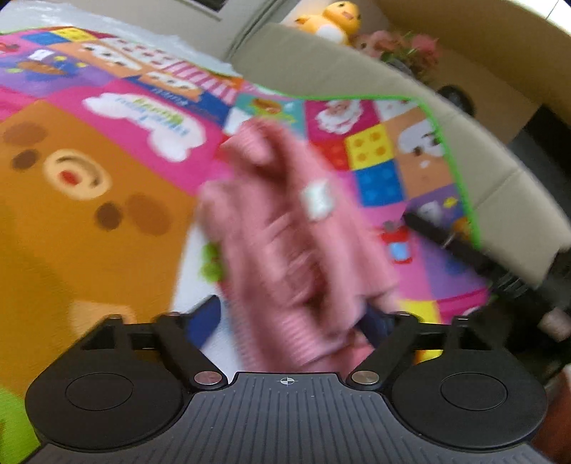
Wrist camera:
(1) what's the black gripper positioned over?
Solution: it's over a colourful patterned surface with cartoon-like shapes on it.
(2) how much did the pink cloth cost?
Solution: i can't tell the price of the pink cloth from a photo.
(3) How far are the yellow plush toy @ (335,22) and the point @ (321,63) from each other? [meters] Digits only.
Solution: 0.568
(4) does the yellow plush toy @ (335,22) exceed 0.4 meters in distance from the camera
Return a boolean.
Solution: True
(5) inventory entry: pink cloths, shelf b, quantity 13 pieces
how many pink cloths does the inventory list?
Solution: 13 pieces
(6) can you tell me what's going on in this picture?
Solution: a black gripper is at a crumpled pink cloth on a bright patterned mat, with a yellow toy-like thing in the background and dark blurry equipment on the right.
